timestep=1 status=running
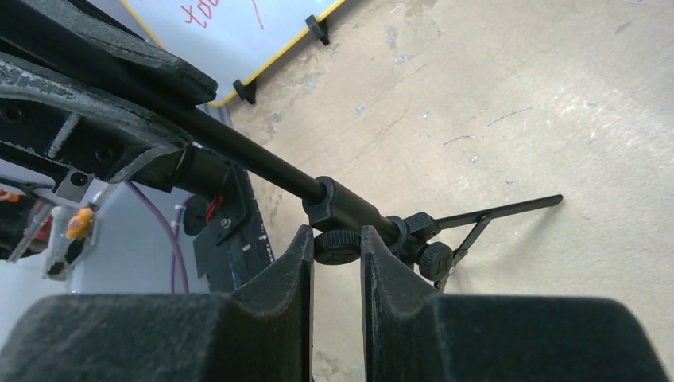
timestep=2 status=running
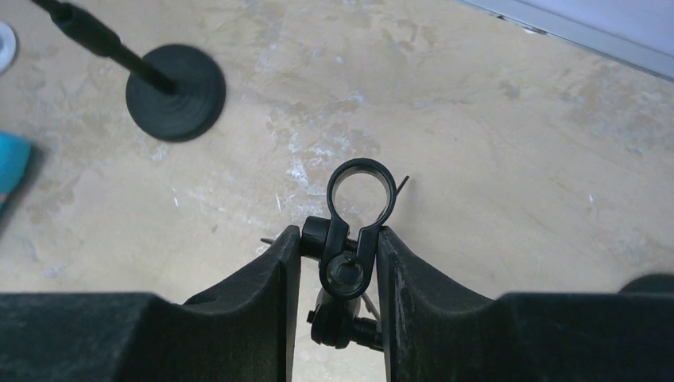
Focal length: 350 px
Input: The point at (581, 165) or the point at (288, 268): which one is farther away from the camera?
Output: point at (581, 165)
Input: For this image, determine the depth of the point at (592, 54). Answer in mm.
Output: 357
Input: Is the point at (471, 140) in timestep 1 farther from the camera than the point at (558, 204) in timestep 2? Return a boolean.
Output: false
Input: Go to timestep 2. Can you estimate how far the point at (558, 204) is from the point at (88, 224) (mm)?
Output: 502
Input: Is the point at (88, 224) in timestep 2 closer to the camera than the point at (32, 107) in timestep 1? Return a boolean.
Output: false
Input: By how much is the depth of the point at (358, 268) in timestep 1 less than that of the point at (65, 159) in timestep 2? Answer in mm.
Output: 66
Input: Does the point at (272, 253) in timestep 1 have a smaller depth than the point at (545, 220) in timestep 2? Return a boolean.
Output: false
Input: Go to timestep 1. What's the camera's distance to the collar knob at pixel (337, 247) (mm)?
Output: 139
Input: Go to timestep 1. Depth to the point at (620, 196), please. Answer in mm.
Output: 217
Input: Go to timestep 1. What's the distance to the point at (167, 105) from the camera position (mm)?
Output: 98
